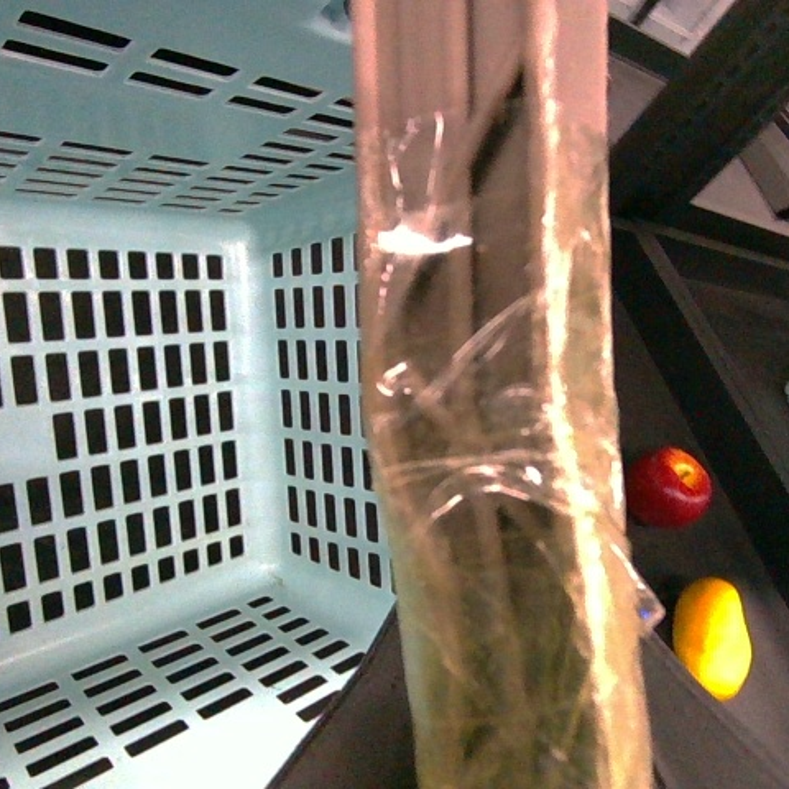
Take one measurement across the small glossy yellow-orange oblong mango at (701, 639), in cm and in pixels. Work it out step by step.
Real size ≈ 6.9 cm
Opposite edges: (673, 639), (750, 639)
Size in pixels = 750 − 673 = 77 px
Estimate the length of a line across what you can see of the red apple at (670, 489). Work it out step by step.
Real size ≈ 8.6 cm
Opposite edges: (670, 446), (670, 528)
Size in pixels = 528 − 446 = 82 px
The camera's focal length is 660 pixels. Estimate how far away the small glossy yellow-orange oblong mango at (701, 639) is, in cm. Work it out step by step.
Depth = focal length × real size / size in pixels = 660 × 6.9 / 77 = 59.1 cm
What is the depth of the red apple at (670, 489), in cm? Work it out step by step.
Depth = focal length × real size / size in pixels = 660 × 8.6 / 82 = 69.2 cm
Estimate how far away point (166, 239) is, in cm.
31.6
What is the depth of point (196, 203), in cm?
30.3
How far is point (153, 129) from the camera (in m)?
0.212
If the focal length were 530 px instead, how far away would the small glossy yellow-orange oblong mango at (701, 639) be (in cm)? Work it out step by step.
Depth = focal length × real size / size in pixels = 530 × 6.9 / 77 = 47.5 cm
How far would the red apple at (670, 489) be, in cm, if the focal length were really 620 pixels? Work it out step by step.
Depth = focal length × real size / size in pixels = 620 × 8.6 / 82 = 65.0 cm
